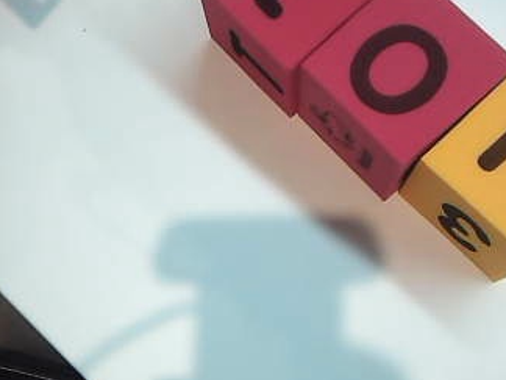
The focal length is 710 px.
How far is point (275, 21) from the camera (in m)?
0.248
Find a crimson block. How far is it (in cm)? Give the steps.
Pixel: (405, 68)
Endpoints: (332, 144), (461, 11)
Span in pixels = √((461 - 332)² + (144 - 11)²) = 185 px
Physical span ≈ 6.4 cm
Distance = focal length × physical span / span in pixels = 710 × 6.4 / 185 = 24.6 cm
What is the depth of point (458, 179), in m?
0.231
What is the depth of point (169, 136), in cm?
30.4
